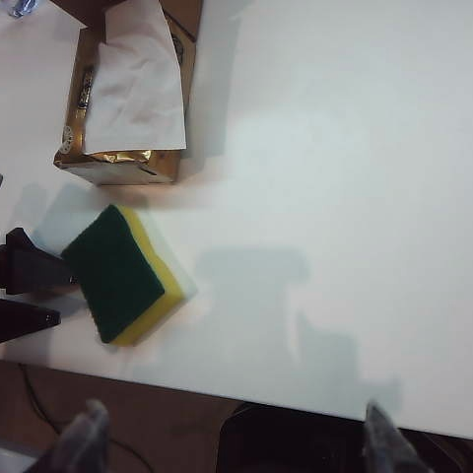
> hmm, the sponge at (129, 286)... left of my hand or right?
It's left for the sponge at (129, 286).
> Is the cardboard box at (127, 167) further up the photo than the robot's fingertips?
Yes.
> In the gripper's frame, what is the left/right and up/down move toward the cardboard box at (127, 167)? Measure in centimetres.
Shift 13 centimetres to the left and 7 centimetres down.
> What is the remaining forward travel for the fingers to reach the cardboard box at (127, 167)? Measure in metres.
0.29 metres more.
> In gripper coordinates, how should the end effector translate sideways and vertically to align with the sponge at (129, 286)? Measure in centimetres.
The in-plane displacement from the gripper axis to the sponge at (129, 286) amounts to 12 centimetres to the left and 15 centimetres down.
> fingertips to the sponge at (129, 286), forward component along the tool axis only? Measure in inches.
Close to 9 inches.
